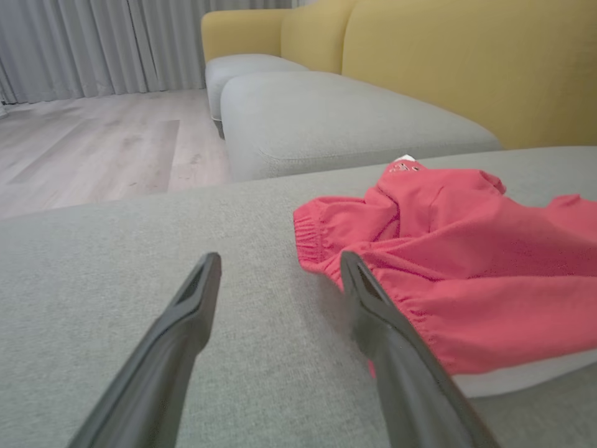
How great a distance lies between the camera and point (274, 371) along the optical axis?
159mm

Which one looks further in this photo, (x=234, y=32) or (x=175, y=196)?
(x=234, y=32)

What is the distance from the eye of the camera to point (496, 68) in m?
0.735

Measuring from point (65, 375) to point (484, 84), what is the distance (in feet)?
3.112

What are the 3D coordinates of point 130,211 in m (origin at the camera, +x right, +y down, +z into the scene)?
(-0.185, -0.014, 0.322)

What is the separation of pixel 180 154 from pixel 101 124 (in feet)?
3.310

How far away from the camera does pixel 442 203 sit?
218mm

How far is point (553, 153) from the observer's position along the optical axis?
1.576ft

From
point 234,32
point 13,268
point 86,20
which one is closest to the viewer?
point 13,268

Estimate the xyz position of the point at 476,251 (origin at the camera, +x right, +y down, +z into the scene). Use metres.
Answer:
(0.113, 0.017, 0.197)

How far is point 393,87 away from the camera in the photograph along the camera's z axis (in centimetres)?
113.0

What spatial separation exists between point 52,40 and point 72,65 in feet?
0.805

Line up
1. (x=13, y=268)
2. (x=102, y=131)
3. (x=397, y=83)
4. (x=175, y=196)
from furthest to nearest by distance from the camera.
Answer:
1. (x=102, y=131)
2. (x=397, y=83)
3. (x=175, y=196)
4. (x=13, y=268)

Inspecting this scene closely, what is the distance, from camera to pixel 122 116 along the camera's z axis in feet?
7.252

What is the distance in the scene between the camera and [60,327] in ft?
0.589

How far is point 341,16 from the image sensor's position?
4.883 ft

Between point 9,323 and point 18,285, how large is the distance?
0.146ft

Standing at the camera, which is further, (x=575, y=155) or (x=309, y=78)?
(x=309, y=78)

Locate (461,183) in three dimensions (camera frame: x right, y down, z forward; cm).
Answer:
(12.5, -3.1, 24.2)

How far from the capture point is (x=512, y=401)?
0.495 feet

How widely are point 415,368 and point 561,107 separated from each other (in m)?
0.810

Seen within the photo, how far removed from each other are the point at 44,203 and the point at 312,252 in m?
1.322

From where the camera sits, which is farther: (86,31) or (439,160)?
(86,31)
